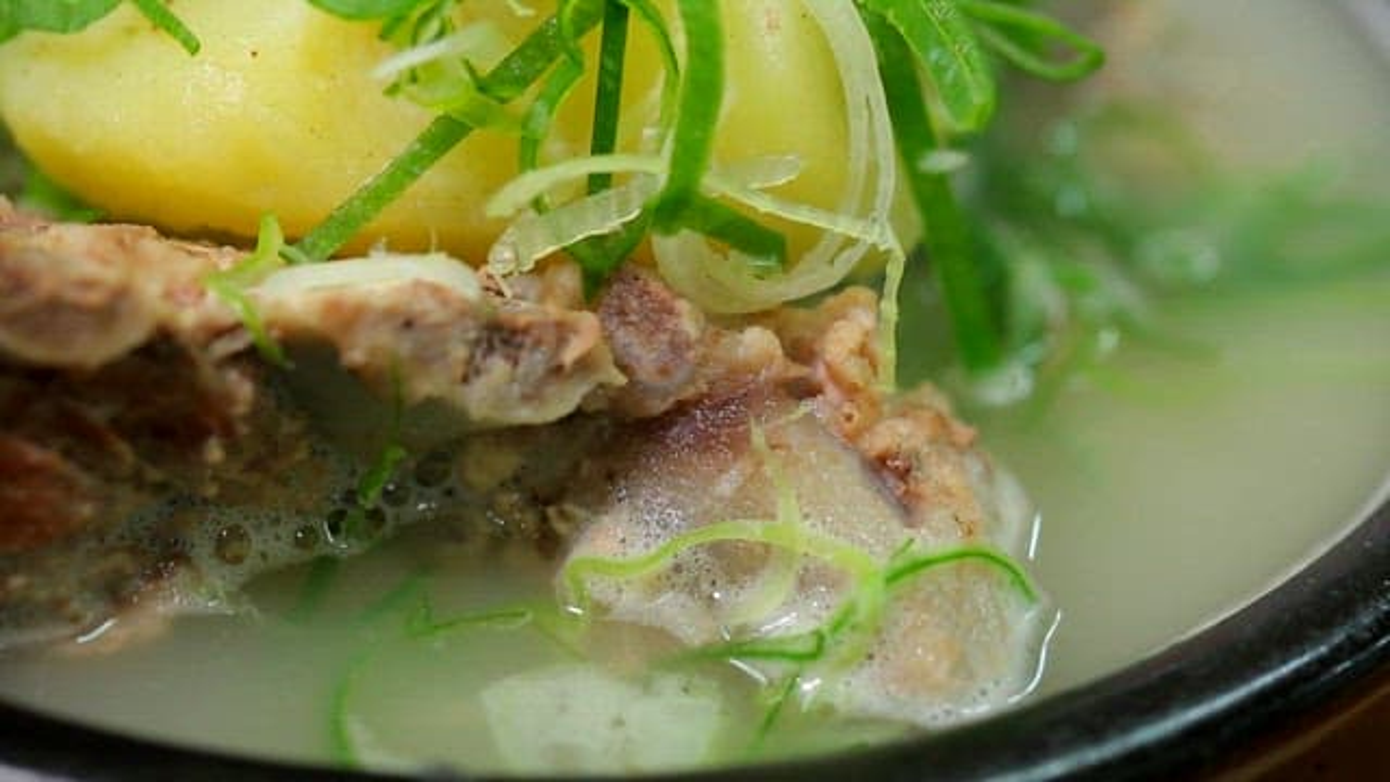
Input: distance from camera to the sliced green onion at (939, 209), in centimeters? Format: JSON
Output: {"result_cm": 22.3}
